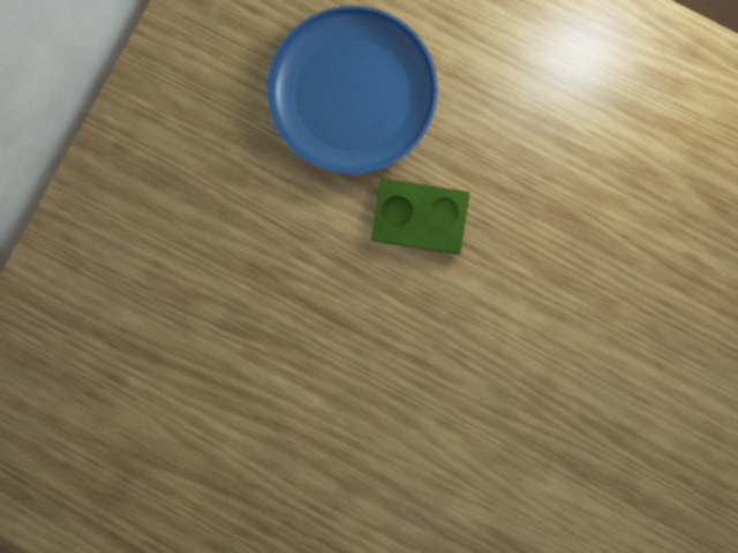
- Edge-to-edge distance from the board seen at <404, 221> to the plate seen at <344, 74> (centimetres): 1.1
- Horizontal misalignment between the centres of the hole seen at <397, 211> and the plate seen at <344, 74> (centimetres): 17.9
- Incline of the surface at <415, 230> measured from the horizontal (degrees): 0
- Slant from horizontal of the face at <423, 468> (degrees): 0
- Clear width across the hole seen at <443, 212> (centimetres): 4.0
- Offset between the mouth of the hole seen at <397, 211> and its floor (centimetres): 1.5
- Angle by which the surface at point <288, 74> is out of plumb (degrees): 67
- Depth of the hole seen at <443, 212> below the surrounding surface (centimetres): 0.7
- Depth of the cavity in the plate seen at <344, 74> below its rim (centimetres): 2.5
